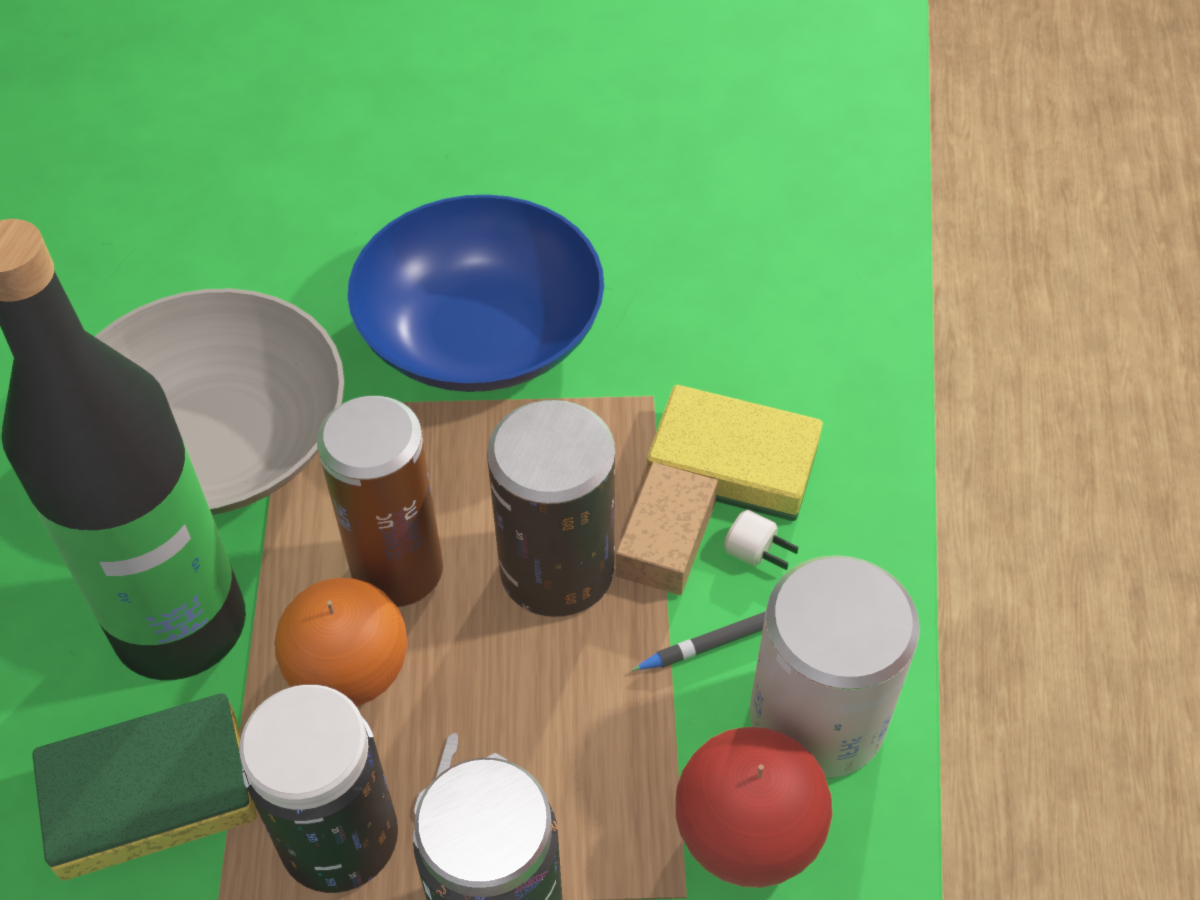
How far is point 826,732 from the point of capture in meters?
0.72

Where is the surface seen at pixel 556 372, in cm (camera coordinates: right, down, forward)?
(-2.8, -5.0, 93.9)

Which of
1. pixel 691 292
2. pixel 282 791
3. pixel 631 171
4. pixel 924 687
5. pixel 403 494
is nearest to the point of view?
pixel 282 791

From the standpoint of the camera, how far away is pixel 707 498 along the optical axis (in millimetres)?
845

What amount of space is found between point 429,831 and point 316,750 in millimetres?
72

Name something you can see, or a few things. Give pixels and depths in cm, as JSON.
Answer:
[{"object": "pen", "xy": [704, 642], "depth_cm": 80.8}]

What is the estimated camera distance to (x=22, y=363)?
62.7 centimetres

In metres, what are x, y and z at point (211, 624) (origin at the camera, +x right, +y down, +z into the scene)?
(-0.210, 0.094, 0.788)

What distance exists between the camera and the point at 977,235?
7.192 ft

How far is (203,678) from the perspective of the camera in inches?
31.83

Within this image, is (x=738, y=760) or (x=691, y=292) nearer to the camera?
(x=738, y=760)

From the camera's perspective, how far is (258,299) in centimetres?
91.8

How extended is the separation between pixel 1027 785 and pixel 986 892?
0.14 m

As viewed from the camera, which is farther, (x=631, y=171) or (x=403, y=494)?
(x=631, y=171)

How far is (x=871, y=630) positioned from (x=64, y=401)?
0.39 metres

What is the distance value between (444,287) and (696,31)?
0.33 metres

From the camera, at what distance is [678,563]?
81.9cm

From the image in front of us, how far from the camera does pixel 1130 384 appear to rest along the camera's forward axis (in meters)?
2.02
